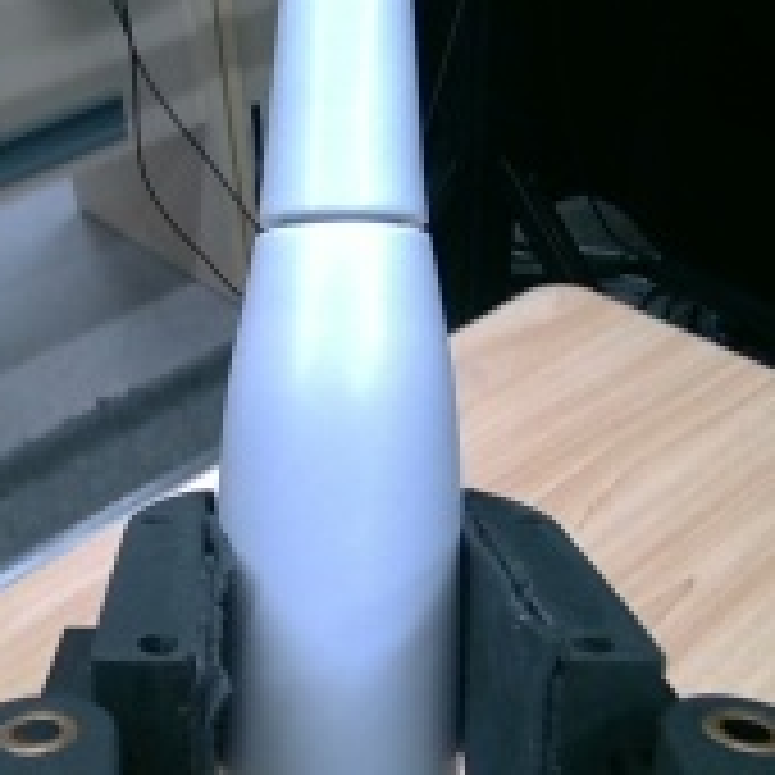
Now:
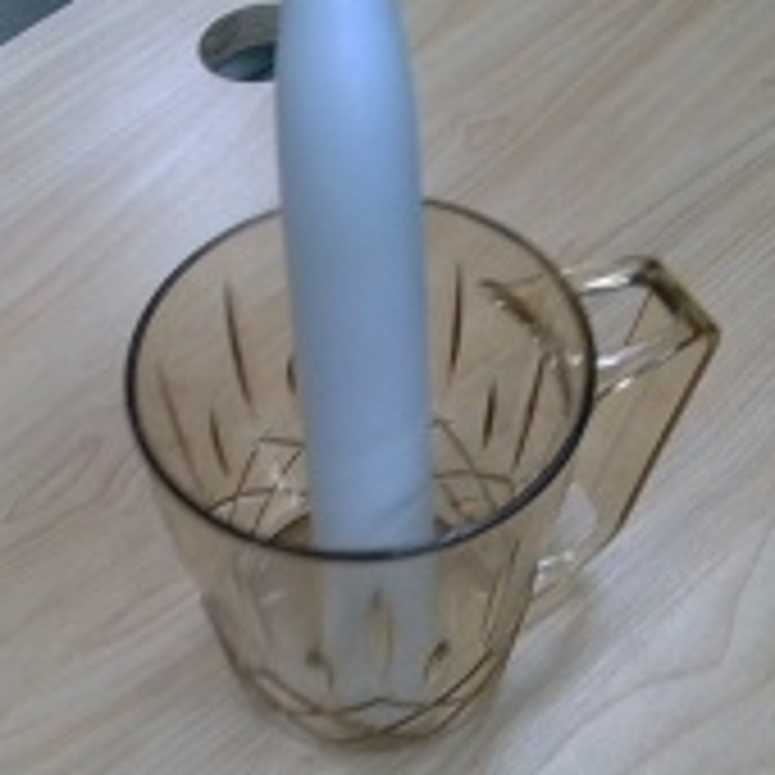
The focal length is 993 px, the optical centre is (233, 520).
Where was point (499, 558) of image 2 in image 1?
out of view
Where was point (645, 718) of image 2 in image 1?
out of view
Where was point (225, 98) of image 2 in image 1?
hidden
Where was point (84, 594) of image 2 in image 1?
out of view
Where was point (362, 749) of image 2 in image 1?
out of view
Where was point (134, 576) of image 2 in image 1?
out of view
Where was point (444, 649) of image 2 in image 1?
out of view
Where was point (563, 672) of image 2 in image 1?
out of view
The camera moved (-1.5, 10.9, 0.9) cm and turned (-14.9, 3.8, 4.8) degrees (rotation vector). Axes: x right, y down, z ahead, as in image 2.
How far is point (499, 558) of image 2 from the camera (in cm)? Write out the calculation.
Match in image 1: out of view, so can't triangulate
Depth ≈ 17.0 cm
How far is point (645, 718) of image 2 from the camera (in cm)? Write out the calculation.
Match in image 1: out of view, so can't triangulate
Depth ≈ 22.7 cm
